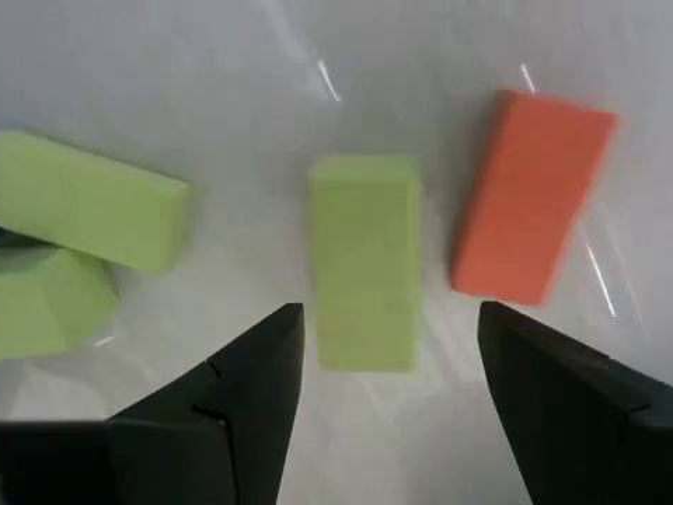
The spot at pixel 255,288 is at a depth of 16.5 cm.
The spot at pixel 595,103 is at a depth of 12.7 cm.
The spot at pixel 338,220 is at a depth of 12.1 cm.
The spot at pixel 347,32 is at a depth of 12.9 cm.
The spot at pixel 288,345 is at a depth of 8.8 cm.
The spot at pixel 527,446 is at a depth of 8.5 cm.
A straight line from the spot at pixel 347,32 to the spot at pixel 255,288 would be 8.9 cm long.
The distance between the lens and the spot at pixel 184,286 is 16.9 cm.
